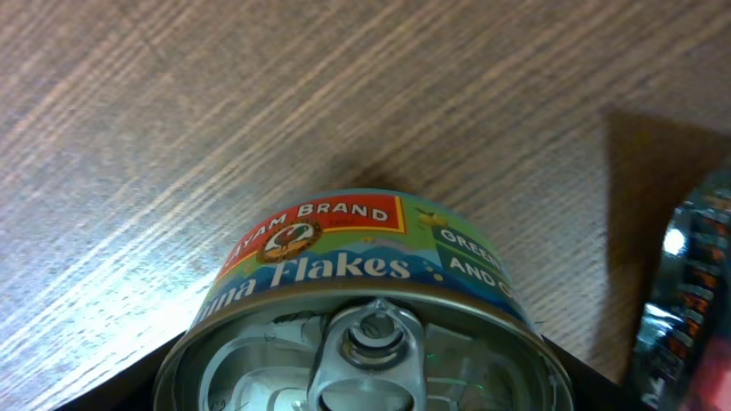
Point (326, 300) and point (138, 45): which is further from the camera?
[A] point (326, 300)
[B] point (138, 45)
Answer:
[B]
Point (716, 226) and point (42, 209): which is further from the camera?
[A] point (716, 226)
[B] point (42, 209)
Answer:
[B]
What is the true 3D distance from point (607, 277) to point (326, 300)?
[A] 9 cm
[B] 5 cm
Answer:
[A]
Point (266, 199) is how far from the camera?
[A] 11 cm
[B] 5 cm
[C] 17 cm
[D] 7 cm
Answer:
[A]
How far is point (337, 164) from where the picture was taken?
[A] 7 cm
[B] 11 cm
Answer:
[B]
Depth reading at point (607, 277)?
[A] 10 cm
[B] 20 cm
Answer:
[A]
